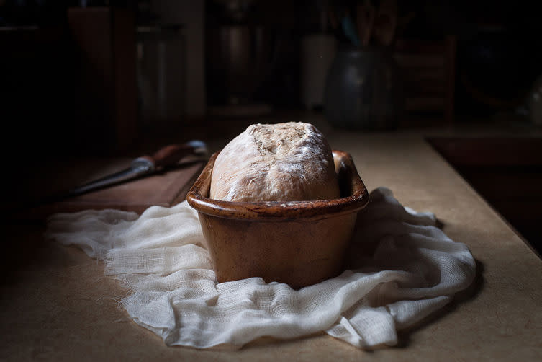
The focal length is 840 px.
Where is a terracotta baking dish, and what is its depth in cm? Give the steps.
Position in the image: (280, 231)
Edge pixels: (205, 239), (355, 223)
Size in pixels = sqrt((355 - 205)**2 + (239 - 223)**2) = 151 px
Real size ~ 12.3 cm
Distance = focal length * real size / size in pixels = 840 * 12.3 / 151 = 68.4 cm
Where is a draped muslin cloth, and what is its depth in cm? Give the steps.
Position in the image: (256, 306)
Edge pixels: (46, 234), (469, 283)
Size in pixels = sqrt((469 - 46)**2 + (283 - 234)**2) = 426 px
Real size ~ 36.4 cm
Distance = focal length * real size / size in pixels = 840 * 36.4 / 426 = 71.8 cm
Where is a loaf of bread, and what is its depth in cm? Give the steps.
Position in the image: (276, 165)
Edge pixels: (212, 171), (332, 161)
Size in pixels = sqrt((332 - 212)**2 + (171 - 161)**2) = 120 px
Real size ~ 10.3 cm
Distance = focal length * real size / size in pixels = 840 * 10.3 / 120 = 72.1 cm
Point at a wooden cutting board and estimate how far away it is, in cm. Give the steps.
Position in the image: (112, 195)
Edge pixels: (13, 213), (199, 174)
Size in pixels = sqrt((199 - 13)**2 + (213 - 174)**2) = 190 px
Real size ~ 22.6 cm
Distance = focal length * real size / size in pixels = 840 * 22.6 / 190 = 99.9 cm
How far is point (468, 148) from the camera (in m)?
1.36
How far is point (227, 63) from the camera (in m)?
1.57
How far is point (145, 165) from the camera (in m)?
1.07
